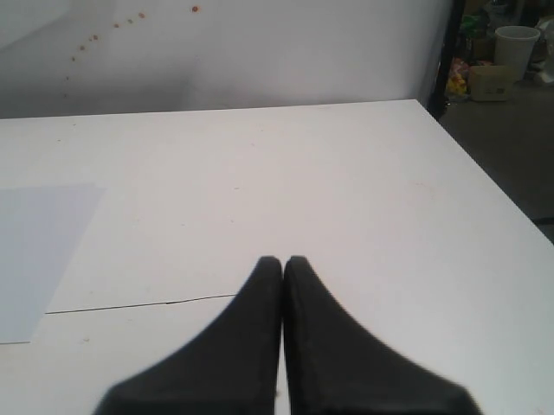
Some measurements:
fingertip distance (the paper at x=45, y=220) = 40.1 centimeters
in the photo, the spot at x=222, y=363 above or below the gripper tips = below
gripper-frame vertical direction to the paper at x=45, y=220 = down
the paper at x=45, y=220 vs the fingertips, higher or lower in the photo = higher
